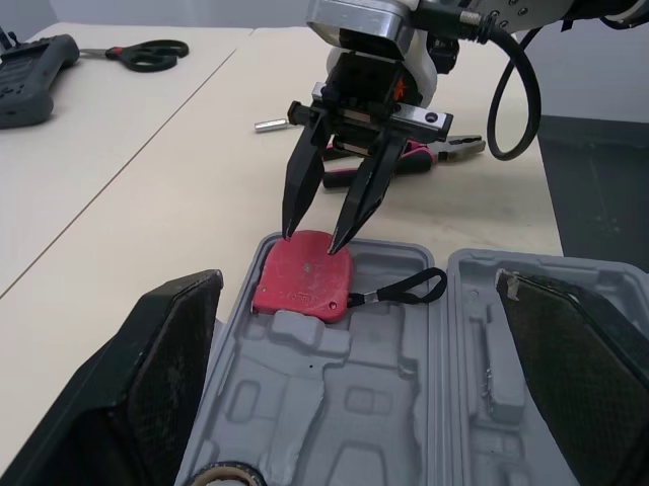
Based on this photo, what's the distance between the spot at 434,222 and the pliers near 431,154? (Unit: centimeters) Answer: About 7.5 cm, straight-line.
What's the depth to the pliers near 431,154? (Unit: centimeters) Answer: Roughly 35.4 cm.
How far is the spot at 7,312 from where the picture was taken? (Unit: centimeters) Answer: Somewhere near 27.6 cm.
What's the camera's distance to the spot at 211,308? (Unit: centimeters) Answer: It's roughly 9.4 cm from the lens.
